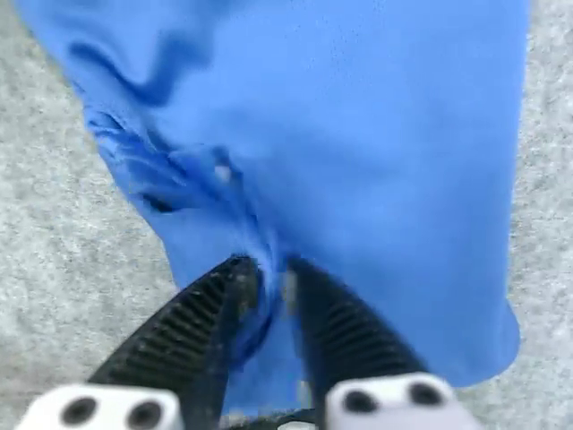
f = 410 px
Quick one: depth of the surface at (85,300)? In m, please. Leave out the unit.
0.202
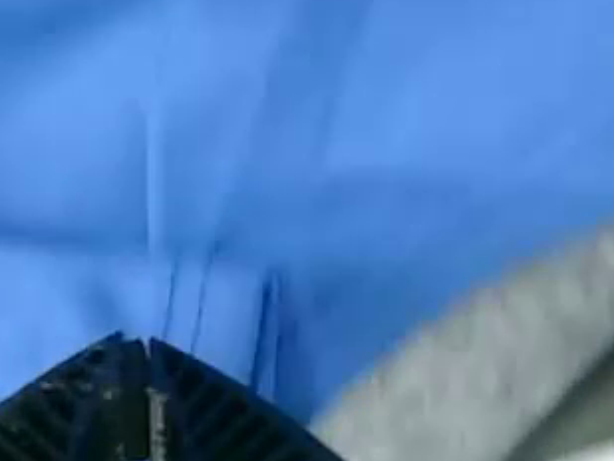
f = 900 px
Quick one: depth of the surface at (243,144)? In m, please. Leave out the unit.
0.156
